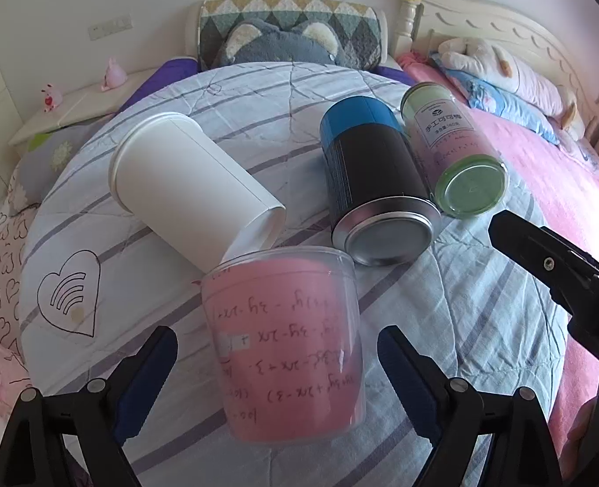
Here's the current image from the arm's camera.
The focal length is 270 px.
Question: Is the pink label near x=457, y=153 less than 30 centimeters out from the lens?
Answer: Yes

Question: Tell me which of the surface at x=301, y=118 and the white paper cup near x=189, y=187 is more distant from the lens.
Answer: surface at x=301, y=118

Question: Does the camera see the surface at x=164, y=176 at a greater distance than the surface at x=395, y=71?
Answer: No

Question: How far is the surface at x=260, y=33 from where the picture was taken in centimeters?
Answer: 68.8

Question: Compare the surface at x=308, y=435 with the surface at x=198, y=76: which one is closer to the camera?
Answer: surface at x=308, y=435

